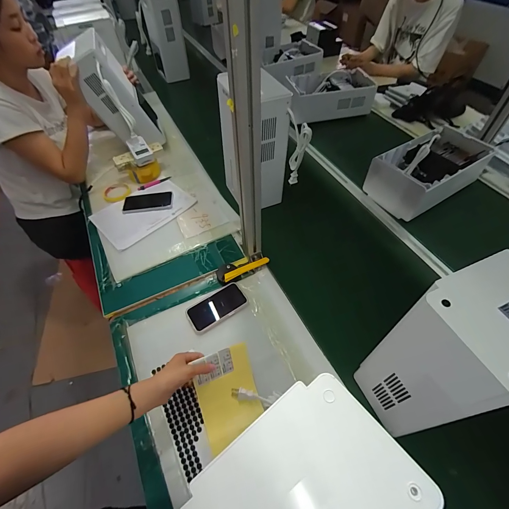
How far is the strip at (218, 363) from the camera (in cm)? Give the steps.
Opposite edges: (193, 379), (233, 363)
Real span across the view ≈ 8.6 cm
Span in the image = √((233 − 193)² + (379 − 363)²) = 43 px
Focal length ≈ 290 px
Distance = focal length × real span / span in the image = 290 × 8.6 / 43 = 58.0 cm
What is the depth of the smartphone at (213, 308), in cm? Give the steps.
Opposite edges: (190, 323), (242, 292)
Real span across the view ≈ 15.3 cm
Span in the image = √((242 − 190)² + (323 − 292)²) = 61 px
Distance = focal length × real span / span in the image = 290 × 15.3 / 61 = 72.7 cm
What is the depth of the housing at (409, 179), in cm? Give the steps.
Opposite edges: (374, 200), (477, 139)
Real span across the view ≈ 39.3 cm
Span in the image = √((477 − 374)² + (200 − 139)²) = 120 px
Distance = focal length × real span / span in the image = 290 × 39.3 / 120 = 95.0 cm
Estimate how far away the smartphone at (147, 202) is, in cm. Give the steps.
Opposite edges: (123, 205), (172, 199)
Real span across the view ≈ 16.7 cm
Span in the image = √((172 − 123)² + (205 − 199)²) = 49 px
Distance = focal length × real span / span in the image = 290 × 16.7 / 49 = 98.8 cm
